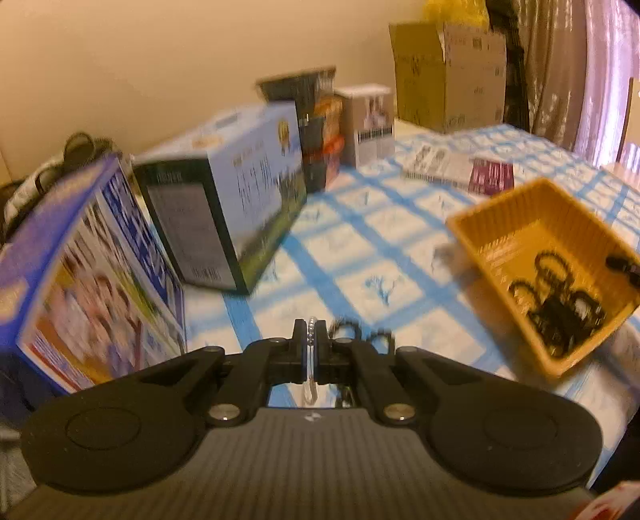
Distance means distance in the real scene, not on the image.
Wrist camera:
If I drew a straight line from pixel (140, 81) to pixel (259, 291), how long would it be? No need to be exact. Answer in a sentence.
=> Going straight from pixel (140, 81) to pixel (259, 291) covers 97 cm.
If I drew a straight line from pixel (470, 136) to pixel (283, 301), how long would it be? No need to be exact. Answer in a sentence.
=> Going straight from pixel (470, 136) to pixel (283, 301) covers 87 cm.
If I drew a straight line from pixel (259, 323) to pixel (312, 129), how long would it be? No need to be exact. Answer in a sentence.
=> Going straight from pixel (259, 323) to pixel (312, 129) covers 38 cm.
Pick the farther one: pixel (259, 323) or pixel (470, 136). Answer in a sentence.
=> Of pixel (259, 323) and pixel (470, 136), the more remote from the camera is pixel (470, 136).
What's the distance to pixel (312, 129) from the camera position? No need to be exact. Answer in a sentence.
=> The depth at pixel (312, 129) is 54 cm.
